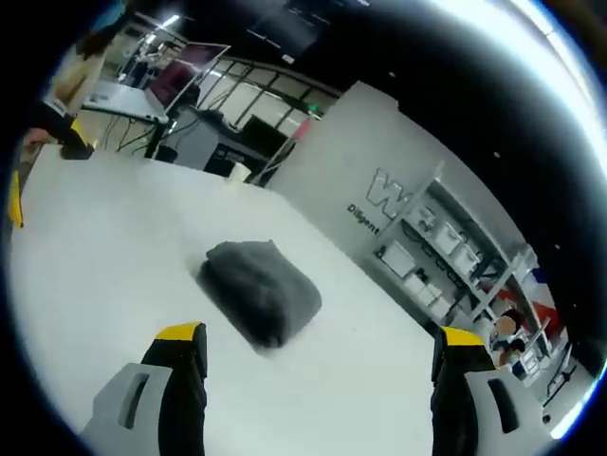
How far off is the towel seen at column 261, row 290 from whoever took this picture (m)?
0.26 m
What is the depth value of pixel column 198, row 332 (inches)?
3 in
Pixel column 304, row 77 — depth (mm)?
2889 mm
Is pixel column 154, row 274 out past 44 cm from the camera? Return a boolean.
False
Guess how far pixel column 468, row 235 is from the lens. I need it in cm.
218 cm
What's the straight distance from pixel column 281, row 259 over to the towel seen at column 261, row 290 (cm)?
11 cm
